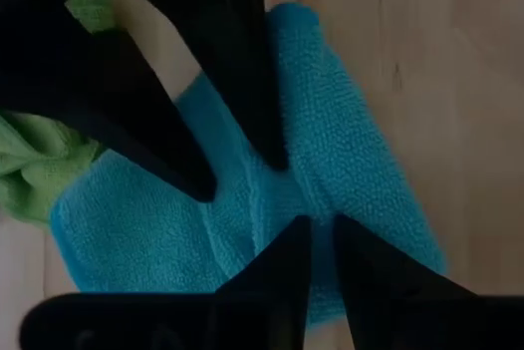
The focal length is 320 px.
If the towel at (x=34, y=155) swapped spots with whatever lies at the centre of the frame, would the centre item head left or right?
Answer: left
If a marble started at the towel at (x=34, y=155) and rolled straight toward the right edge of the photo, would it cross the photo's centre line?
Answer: yes
